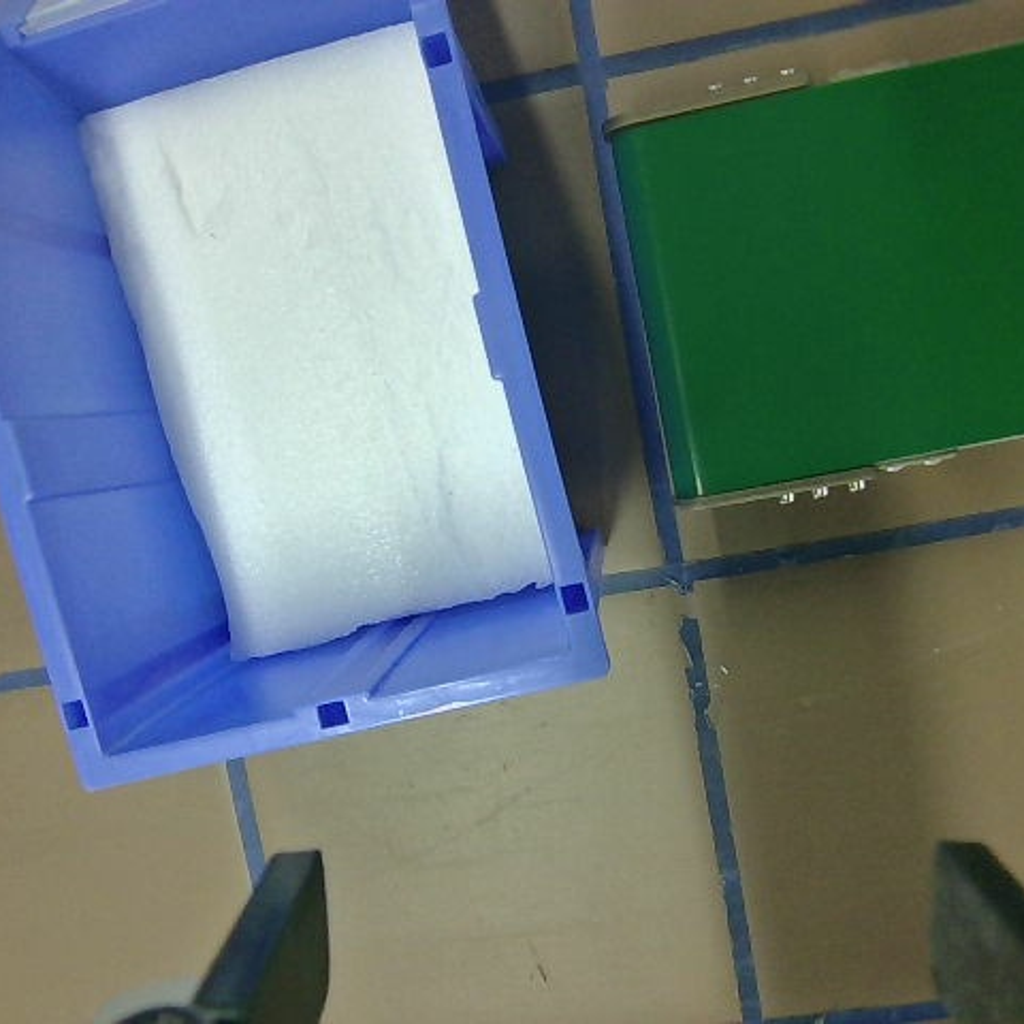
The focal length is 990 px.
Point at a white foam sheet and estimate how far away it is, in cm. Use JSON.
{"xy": [278, 201], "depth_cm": 44.1}
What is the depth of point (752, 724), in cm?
48.4
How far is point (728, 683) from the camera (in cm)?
48.3
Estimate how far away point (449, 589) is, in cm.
45.0
